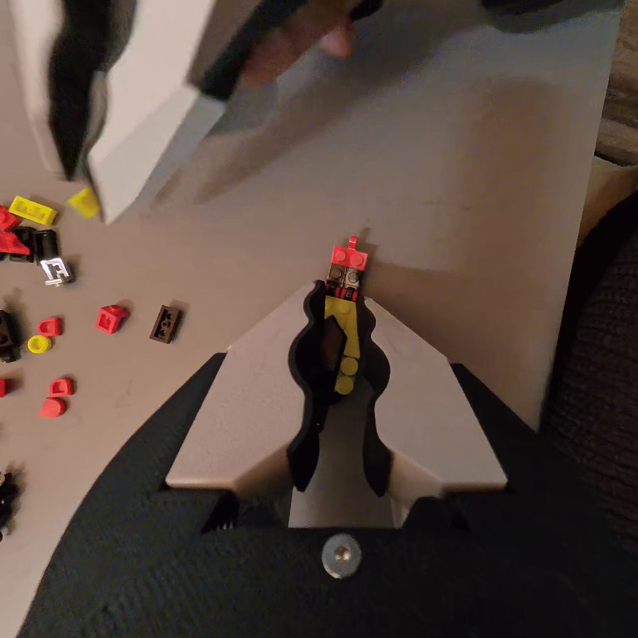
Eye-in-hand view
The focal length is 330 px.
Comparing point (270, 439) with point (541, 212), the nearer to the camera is point (270, 439).
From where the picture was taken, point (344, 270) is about 6.1 inches away.
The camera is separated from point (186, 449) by 2.8 inches.
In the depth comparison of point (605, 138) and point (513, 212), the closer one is point (513, 212).
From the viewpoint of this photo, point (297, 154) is 6.7 inches away.
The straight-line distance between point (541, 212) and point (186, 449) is 7.5 inches.
